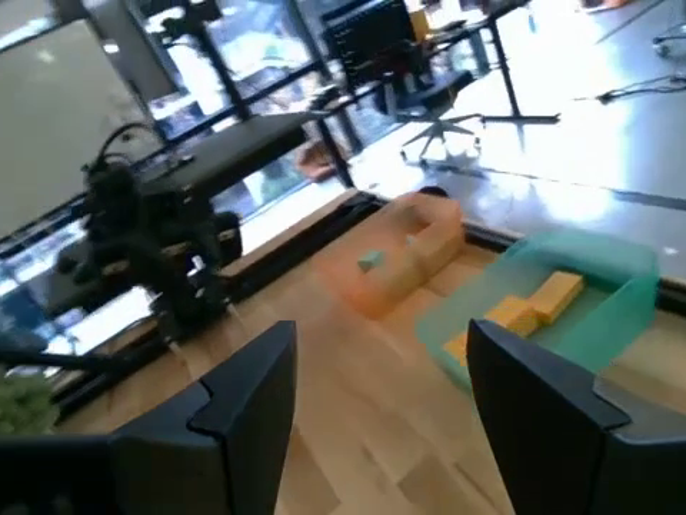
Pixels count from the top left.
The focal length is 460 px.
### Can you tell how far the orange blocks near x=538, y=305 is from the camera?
46 cm.

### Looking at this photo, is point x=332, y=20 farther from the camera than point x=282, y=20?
No.

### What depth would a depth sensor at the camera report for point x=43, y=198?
I'd say 293 cm.

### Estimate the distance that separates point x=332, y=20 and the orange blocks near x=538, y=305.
roughly 239 cm

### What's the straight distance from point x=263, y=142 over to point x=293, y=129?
Somewhere around 9 cm.

